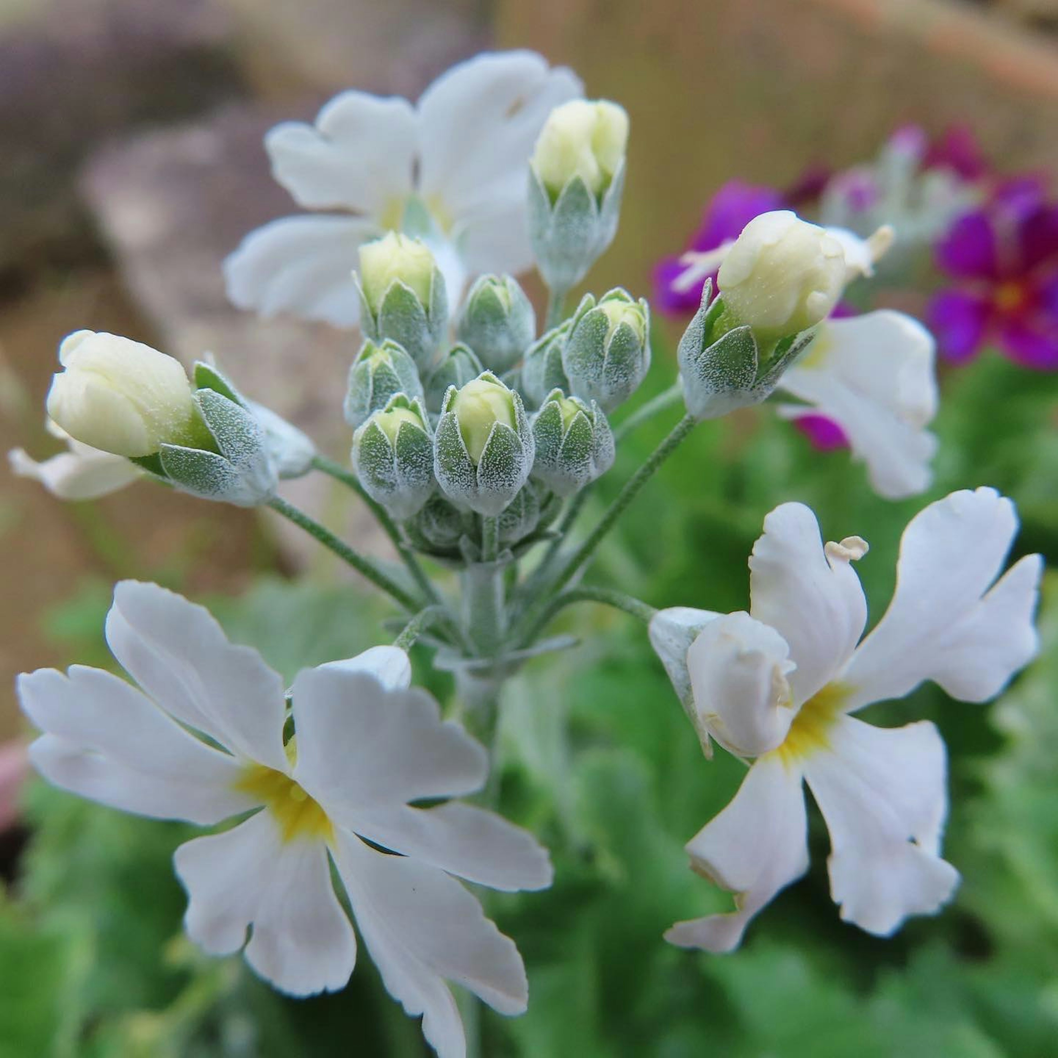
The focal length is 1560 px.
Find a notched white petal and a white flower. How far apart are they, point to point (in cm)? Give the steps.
Notched white petal: pixel (953, 605), depth: about 6.8 cm
White flower: pixel (825, 698), depth: about 7.1 cm
Difference across the image: about 0.7 cm
Depth difference = 7.1 - 6.8 = 0.3 cm
Distance = sqrt(difference across the image^2 + depth difference^2) = sqrt(0.7^2 + 0.3^2) = 0.8 cm
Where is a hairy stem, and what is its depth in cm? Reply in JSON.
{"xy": [610, 518], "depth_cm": 7.2}
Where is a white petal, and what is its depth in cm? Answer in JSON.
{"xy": [124, 748], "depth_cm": 6.5}
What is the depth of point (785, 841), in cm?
6.7
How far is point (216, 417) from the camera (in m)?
0.069
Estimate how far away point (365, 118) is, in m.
0.086
